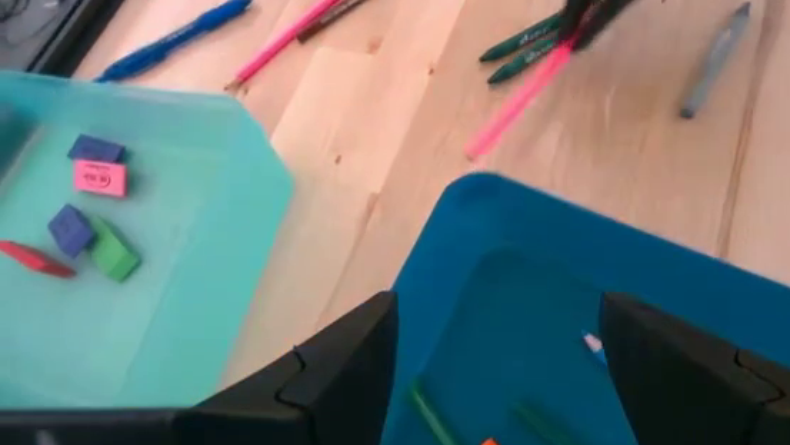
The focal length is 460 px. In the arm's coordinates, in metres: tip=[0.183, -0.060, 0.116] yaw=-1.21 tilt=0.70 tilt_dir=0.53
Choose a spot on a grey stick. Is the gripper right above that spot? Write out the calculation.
Grey stick: at (713, 59)
Going straight down, the gripper lands at: (518, 358)
Offset right in the image ≈ 0.122 m
Offset up in the image ≈ 0.167 m
Image right, in the arm's axes = (cos(yaw), sin(yaw)) = (cos(-1.21), sin(-1.21)) = (0.353, -0.936)
Image up, in the arm's axes = (-sin(yaw), cos(yaw)) = (0.936, 0.353)
Move = offset right * image right + offset up * image up = 0.122 * (0.353, -0.936) + 0.167 * (0.936, 0.353) = (0.199, -0.055) m
Goal = tip + move = (0.183, -0.060) + (0.199, -0.055) = (0.382, -0.115) m
Distance to move = sqrt(0.199^2 + (-0.055)^2) = 0.206 m
Lined up (within 0.02 m)? 0.206 >= 0.02, so no
